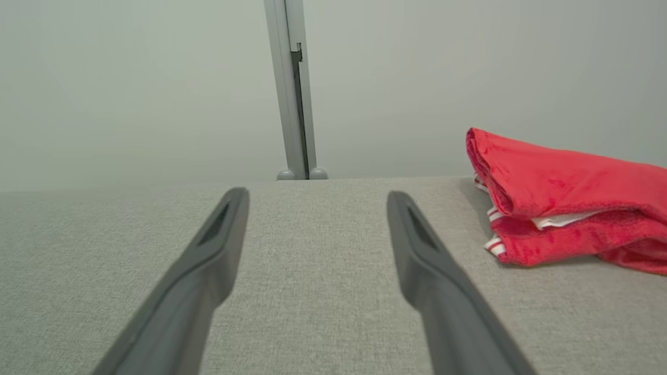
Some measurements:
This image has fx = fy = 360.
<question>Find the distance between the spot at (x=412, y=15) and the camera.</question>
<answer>62.3 centimeters</answer>
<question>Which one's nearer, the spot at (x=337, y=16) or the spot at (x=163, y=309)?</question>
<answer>The spot at (x=163, y=309)</answer>
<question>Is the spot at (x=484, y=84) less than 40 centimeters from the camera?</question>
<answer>No</answer>
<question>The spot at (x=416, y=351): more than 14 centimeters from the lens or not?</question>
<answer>Yes</answer>
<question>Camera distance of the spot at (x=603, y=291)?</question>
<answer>26.8 centimeters</answer>
